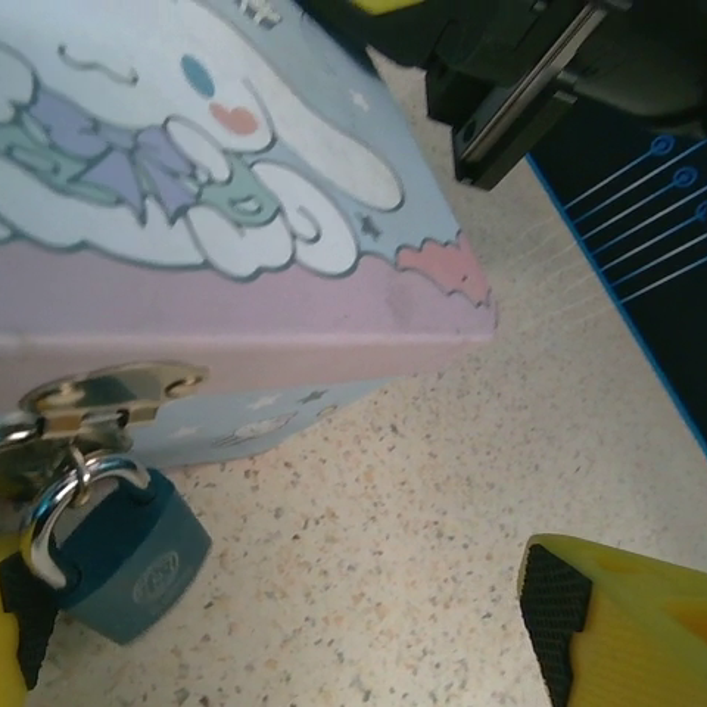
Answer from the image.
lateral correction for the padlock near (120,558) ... left
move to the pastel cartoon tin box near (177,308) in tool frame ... left by 1.2 cm; up by 4.8 cm; back by 0.8 cm
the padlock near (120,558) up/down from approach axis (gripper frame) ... up by 0.7 cm
